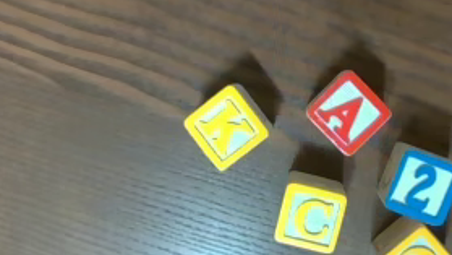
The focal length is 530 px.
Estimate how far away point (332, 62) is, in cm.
27.1
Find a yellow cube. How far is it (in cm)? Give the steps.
Location: (227, 125)
Edge pixels: (199, 147), (255, 105)
Span in the image = sqrt((255 - 199)**2 + (147 - 105)**2) = 70 px
Physical span ~ 3.3 cm
Distance from the camera = focal length * physical span / span in the image = 530 * 3.3 / 70 = 25.0 cm
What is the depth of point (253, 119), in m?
0.246
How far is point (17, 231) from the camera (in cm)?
29.2
